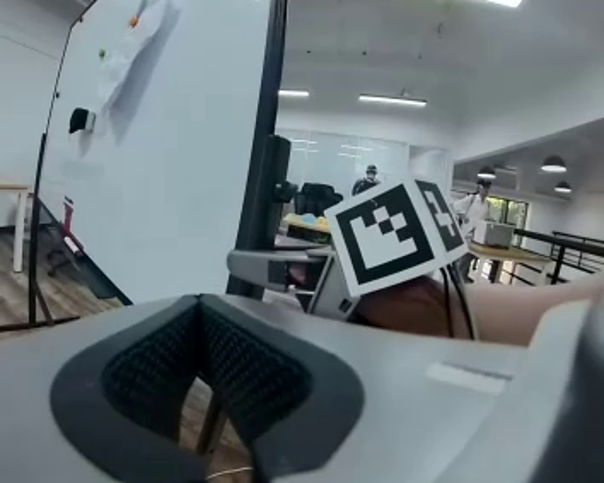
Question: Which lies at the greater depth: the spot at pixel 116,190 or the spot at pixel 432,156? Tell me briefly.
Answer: The spot at pixel 432,156, I'd say.

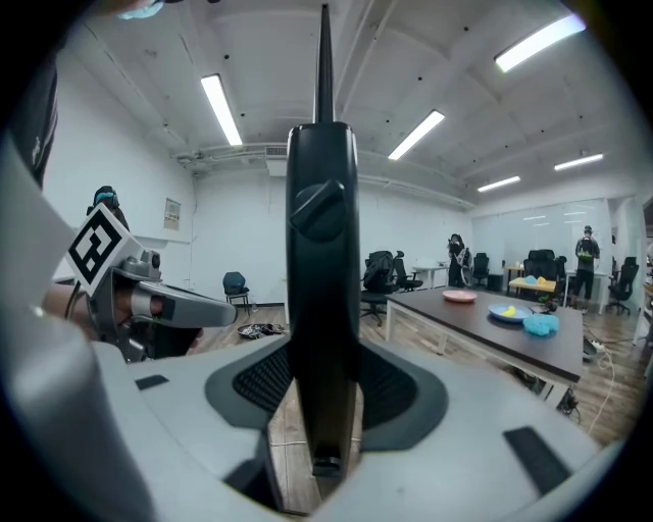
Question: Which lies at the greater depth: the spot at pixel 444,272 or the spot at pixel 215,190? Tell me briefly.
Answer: The spot at pixel 444,272, I'd say.

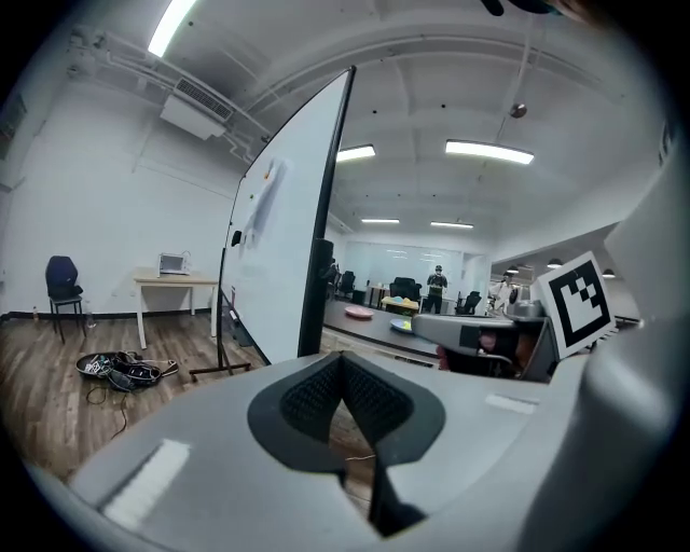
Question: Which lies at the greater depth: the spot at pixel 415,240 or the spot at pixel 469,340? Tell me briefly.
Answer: The spot at pixel 415,240, I'd say.

